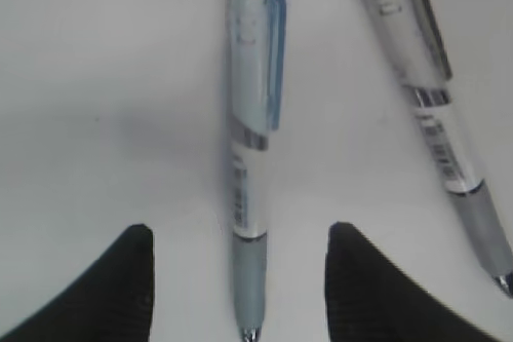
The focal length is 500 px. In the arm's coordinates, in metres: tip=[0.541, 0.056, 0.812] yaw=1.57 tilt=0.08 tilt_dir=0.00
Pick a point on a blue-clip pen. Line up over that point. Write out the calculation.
Blue-clip pen: pixel (249, 129)
Going straight down, the gripper lands at: (239, 176)
Error right in the image ≈ 0.003 m
Error up in the image ≈ 0.016 m
Image right, in the arm's axes = (cos(yaw), sin(yaw)) = (cos(1.57), sin(1.57)) = (0.001, 1.000)
Image up, in the arm's axes = (-sin(yaw), cos(yaw)) = (-1.000, 0.001)
Move = error right * image right + error up * image up = 0.003 * (0.001, 1.000) + 0.016 * (-1.000, 0.001) = (-0.016, 0.003) m
New position = tip + move = (0.541, 0.056) + (-0.016, 0.003) = (0.525, 0.059) m
Length of the move = sqrt((-0.016)^2 + 0.003^2) = 0.016 m
Lined up before the move (within 0.02 m)? 0.016 < 0.02, so yes
